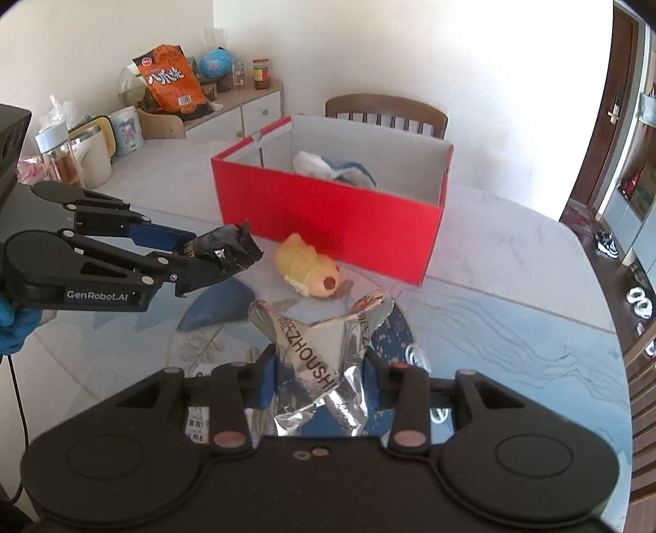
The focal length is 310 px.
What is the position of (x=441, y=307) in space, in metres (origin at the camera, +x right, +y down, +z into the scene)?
(0.135, 0.031, 0.324)

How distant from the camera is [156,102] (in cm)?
79.1

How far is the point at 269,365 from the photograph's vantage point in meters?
0.111

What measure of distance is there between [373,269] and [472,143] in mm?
980

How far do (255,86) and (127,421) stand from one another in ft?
4.417

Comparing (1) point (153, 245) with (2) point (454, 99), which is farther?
(2) point (454, 99)

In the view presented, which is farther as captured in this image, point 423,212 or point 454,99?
point 454,99

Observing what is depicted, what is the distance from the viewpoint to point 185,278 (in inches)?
7.27

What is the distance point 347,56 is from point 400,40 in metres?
0.218

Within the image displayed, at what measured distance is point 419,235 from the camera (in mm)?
297

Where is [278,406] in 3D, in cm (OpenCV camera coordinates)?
(-1.8, 5.3, 12.0)

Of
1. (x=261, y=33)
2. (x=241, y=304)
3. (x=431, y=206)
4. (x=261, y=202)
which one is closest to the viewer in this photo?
(x=431, y=206)

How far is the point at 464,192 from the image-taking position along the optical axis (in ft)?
1.685

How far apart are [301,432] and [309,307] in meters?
0.201

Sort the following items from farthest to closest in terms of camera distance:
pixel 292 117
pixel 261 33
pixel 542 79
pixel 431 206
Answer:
pixel 261 33 → pixel 542 79 → pixel 292 117 → pixel 431 206

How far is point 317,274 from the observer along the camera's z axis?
304mm

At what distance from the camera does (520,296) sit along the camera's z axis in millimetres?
336

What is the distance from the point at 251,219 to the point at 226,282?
0.093m

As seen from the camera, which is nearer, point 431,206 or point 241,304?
point 431,206

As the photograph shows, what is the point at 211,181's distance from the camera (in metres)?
0.523

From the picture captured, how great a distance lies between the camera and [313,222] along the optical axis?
34.5 cm

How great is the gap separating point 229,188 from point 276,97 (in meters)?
0.996

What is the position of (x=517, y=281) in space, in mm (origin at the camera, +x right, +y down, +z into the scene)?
(265, 2, 354)
